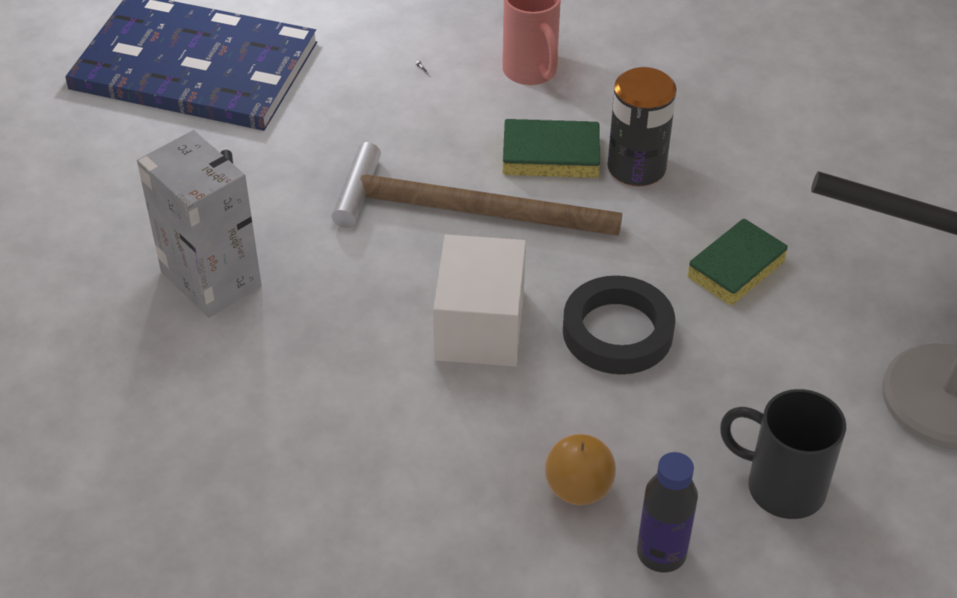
For the log: distance between point (273, 99) and the book located at (194, 61)? In m, please.
0.12 m

depth of the mug located at (531, 40)
In m, please.
1.78 m

Is distance camera to the book located at (194, 61) smaller than 4 m?
yes

How far from the mug located at (531, 40) is point (753, 285)? In m, please.
0.40 m

What is the depth value of the box located at (479, 300)? In m, please.
1.49 m

